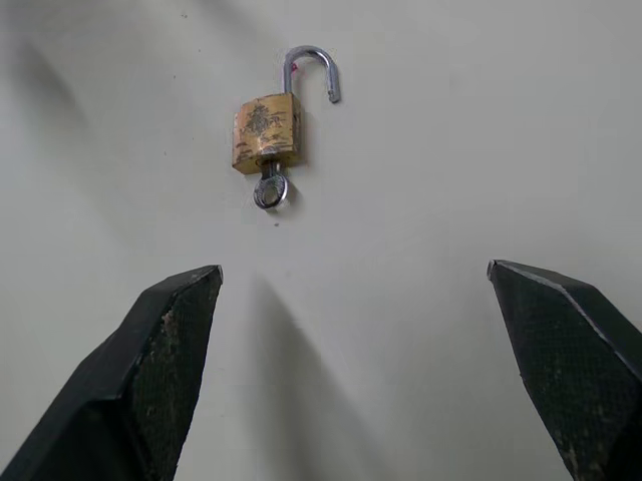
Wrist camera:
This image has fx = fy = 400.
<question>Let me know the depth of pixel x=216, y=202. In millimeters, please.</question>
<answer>147 millimeters</answer>
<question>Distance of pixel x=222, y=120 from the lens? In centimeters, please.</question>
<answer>15.7 centimeters</answer>
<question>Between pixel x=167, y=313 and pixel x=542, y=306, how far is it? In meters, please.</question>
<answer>0.072 meters</answer>
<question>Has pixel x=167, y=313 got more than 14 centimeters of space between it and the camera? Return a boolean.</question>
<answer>false</answer>
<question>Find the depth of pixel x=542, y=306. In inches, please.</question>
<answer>3.0 inches</answer>
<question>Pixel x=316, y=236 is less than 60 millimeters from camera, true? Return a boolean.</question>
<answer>false</answer>
